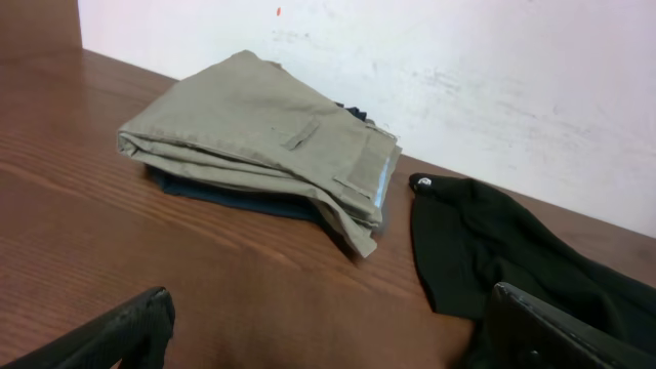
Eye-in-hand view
How far is the black garment at pixel (484, 244) laterally from where the fingertips are?
a: right by 7.6 inches
b: left by 7.6 inches
Answer: a
fingertips to the black garment at pixel (484, 244), forward component along the approach axis only?
a: 5.5 inches
b: 10.6 inches
c: 2.8 inches
d: 20.8 inches
Answer: b
